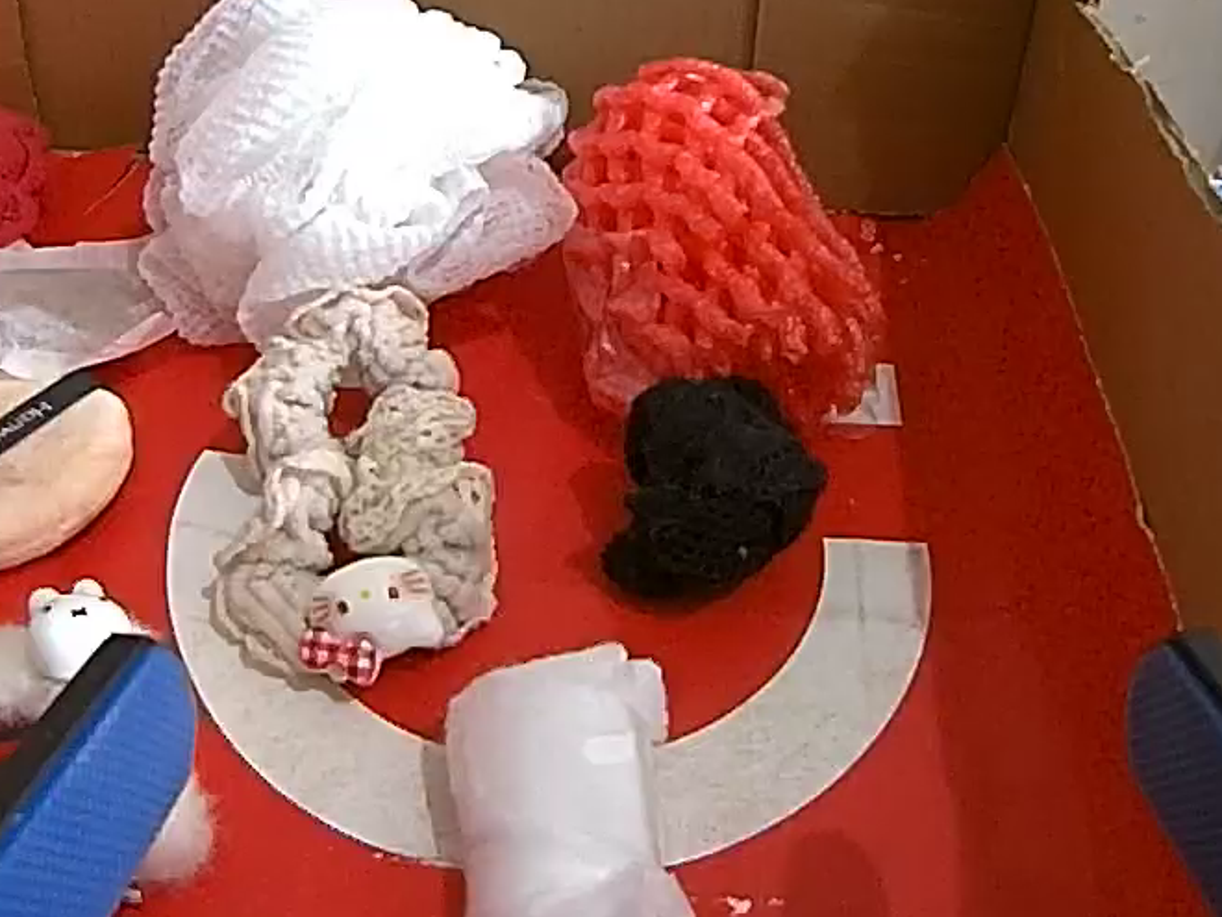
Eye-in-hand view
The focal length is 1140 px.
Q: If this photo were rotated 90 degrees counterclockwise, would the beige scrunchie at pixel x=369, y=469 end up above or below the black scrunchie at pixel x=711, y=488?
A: below
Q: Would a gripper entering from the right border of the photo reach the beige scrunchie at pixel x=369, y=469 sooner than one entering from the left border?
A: no
